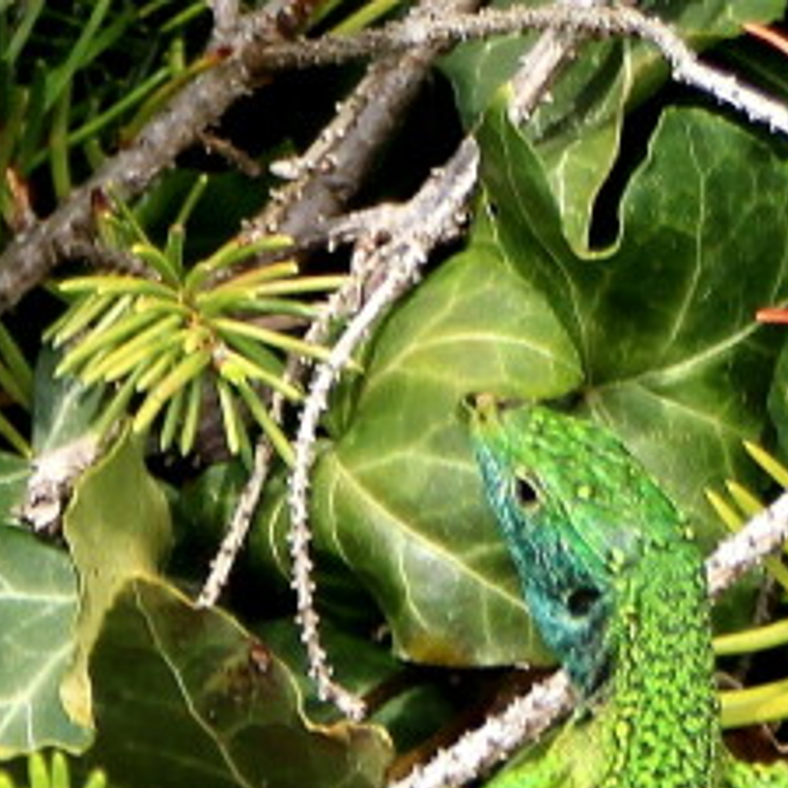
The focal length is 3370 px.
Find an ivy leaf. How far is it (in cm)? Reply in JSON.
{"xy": [436, 467], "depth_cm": 40.6}
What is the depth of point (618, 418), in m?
0.42
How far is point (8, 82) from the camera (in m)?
0.41
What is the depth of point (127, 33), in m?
0.42
